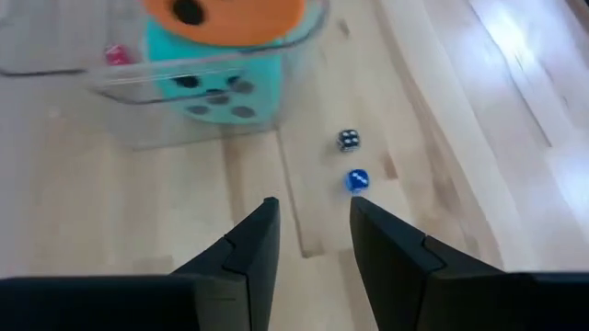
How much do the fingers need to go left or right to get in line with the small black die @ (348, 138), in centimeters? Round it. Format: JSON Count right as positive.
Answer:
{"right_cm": 3}
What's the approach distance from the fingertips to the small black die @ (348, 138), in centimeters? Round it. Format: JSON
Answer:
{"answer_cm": 13}
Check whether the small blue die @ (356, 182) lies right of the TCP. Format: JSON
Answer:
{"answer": true}
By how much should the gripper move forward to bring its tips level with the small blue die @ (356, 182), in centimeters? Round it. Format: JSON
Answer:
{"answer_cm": 11}
